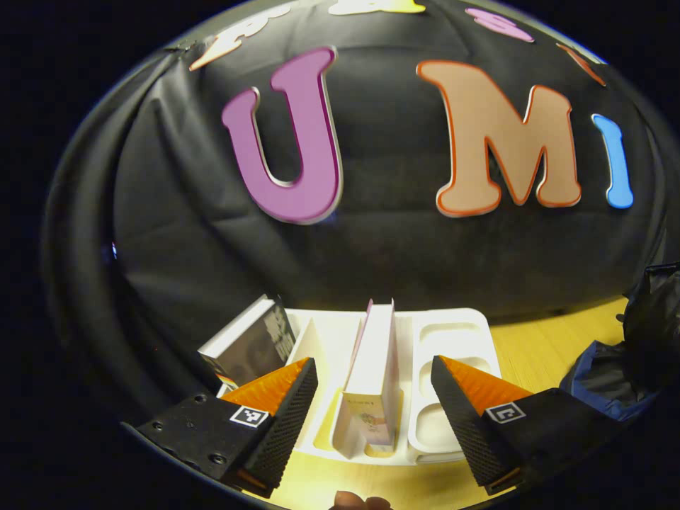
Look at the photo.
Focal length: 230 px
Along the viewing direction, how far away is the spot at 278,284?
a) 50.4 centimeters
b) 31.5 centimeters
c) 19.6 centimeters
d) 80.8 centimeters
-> a) 50.4 centimeters
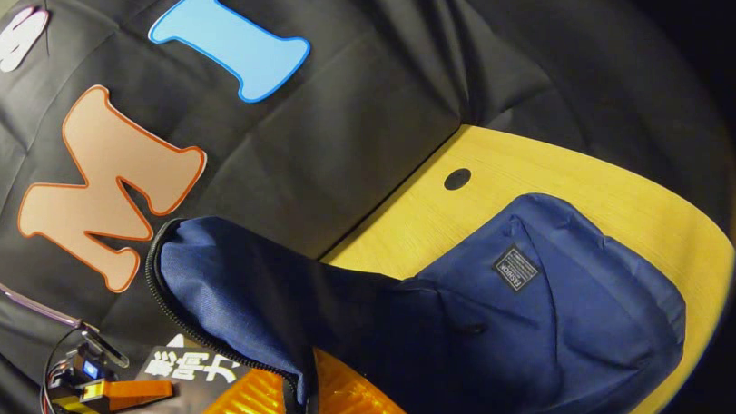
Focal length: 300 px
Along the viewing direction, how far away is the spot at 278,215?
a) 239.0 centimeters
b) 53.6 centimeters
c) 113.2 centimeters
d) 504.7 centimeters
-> b) 53.6 centimeters
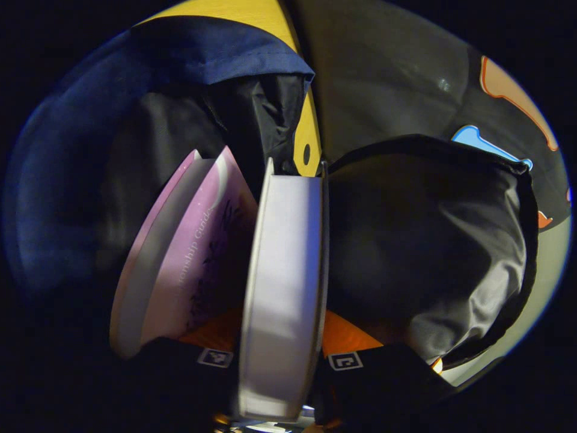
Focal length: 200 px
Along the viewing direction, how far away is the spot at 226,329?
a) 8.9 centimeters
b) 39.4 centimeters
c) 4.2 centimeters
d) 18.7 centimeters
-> a) 8.9 centimeters
